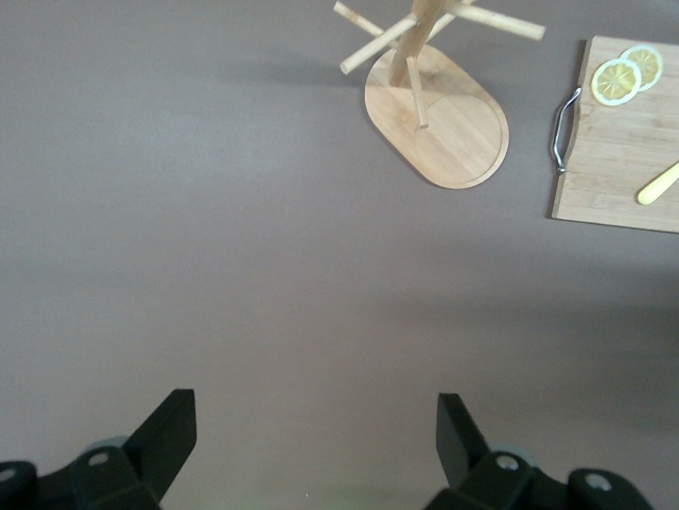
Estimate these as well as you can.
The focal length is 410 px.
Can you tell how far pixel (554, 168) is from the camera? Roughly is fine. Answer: Close to 57 centimetres.
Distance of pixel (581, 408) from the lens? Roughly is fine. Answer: 63 centimetres or so.
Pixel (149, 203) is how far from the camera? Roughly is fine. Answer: 59 centimetres.
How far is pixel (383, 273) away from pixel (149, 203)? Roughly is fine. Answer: About 35 centimetres.
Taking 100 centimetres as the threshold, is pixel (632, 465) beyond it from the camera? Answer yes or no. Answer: no
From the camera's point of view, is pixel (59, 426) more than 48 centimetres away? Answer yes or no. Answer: yes
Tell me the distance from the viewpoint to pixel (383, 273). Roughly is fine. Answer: About 60 centimetres.
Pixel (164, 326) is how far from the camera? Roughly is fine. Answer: The camera is 62 centimetres from pixel (164, 326).
